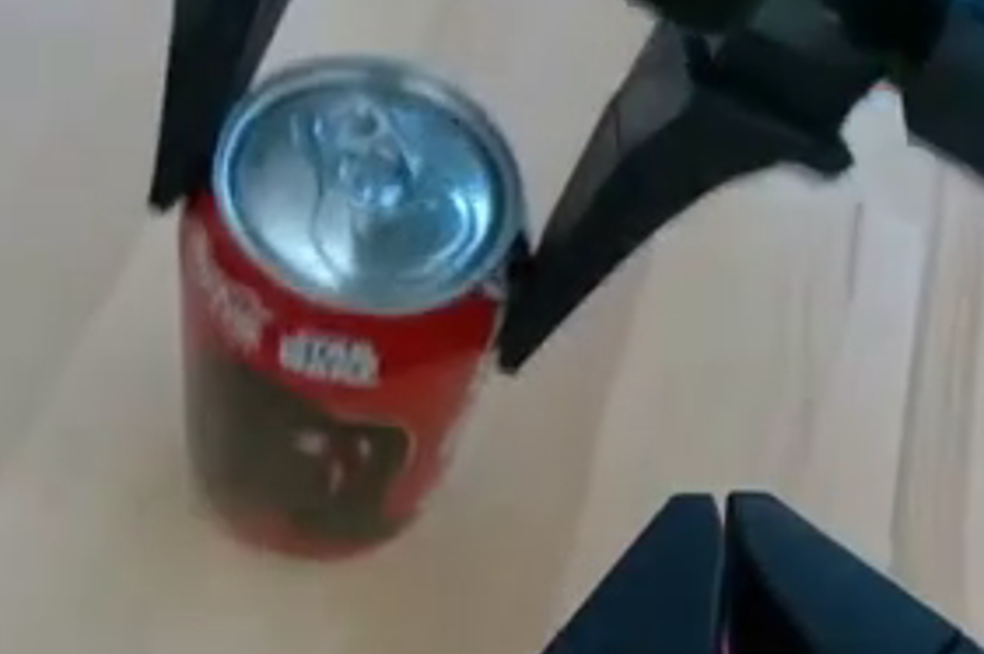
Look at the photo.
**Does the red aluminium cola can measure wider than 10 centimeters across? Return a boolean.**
false

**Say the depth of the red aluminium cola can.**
19.6 centimeters

